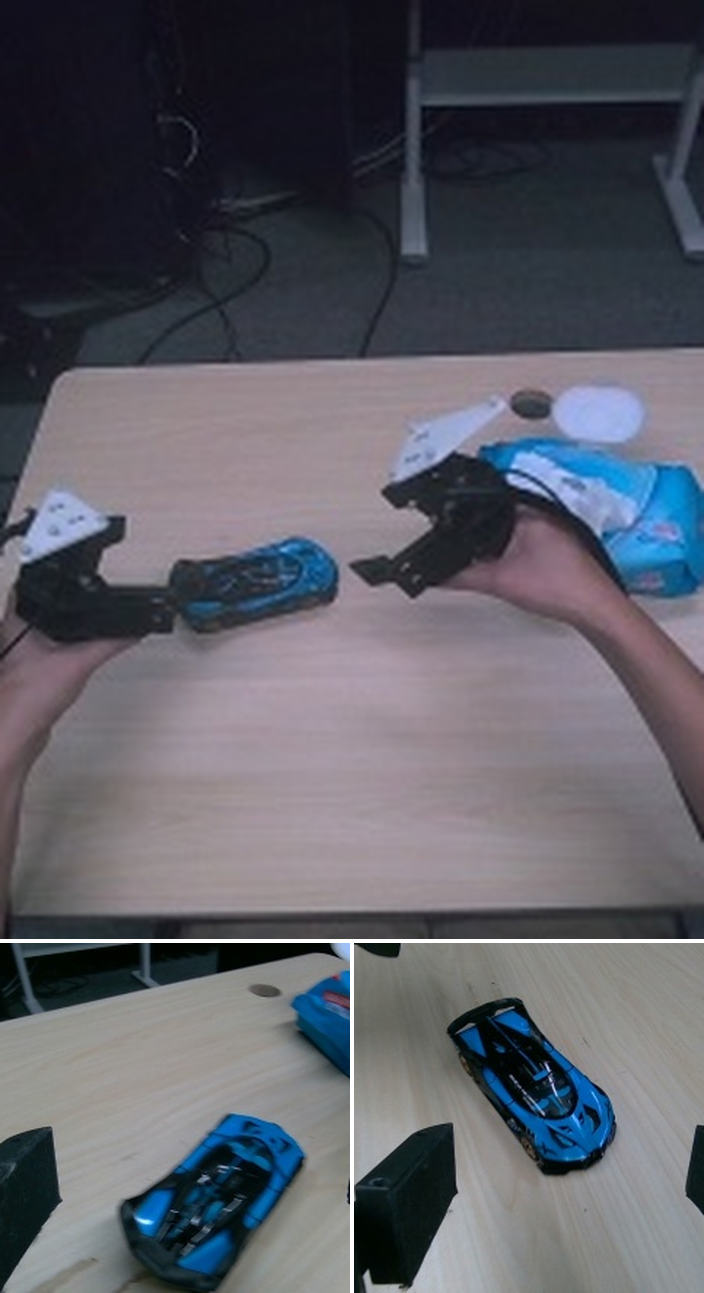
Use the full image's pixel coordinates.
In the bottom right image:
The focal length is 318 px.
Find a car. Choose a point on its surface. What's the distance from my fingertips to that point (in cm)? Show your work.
Where the fingertips would meet: pixel (565, 1136), depth ≈ 11.2 cm
Car: pixel (535, 1086), depth ≈ 22.5 cm
Forward = object depth - fingertip depth = 22.5 - 11.2 = 11.3 cm
Right of the fingertips ≈ -1.2 cm
Down from the fingertips ≈ -2.9 cm
Distance = √(forward² + right² + down²) = √(11.3² + (-1.2)² + (-2.9)²) = 11.7 cm
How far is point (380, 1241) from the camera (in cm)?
6.0
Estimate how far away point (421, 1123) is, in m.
0.238
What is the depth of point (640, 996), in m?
0.326
